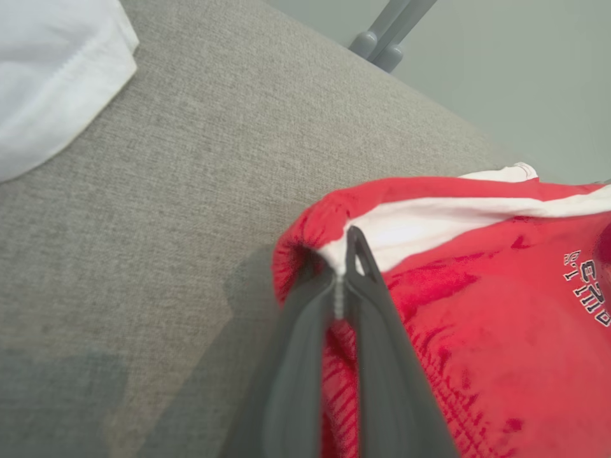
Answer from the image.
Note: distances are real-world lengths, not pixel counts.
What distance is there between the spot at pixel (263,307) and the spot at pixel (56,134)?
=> I get 8.8 centimetres.
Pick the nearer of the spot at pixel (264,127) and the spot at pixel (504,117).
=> Closer: the spot at pixel (264,127)
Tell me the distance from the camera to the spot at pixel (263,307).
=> That's 11.8 centimetres.
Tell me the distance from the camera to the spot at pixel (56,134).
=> Its depth is about 10.0 centimetres.
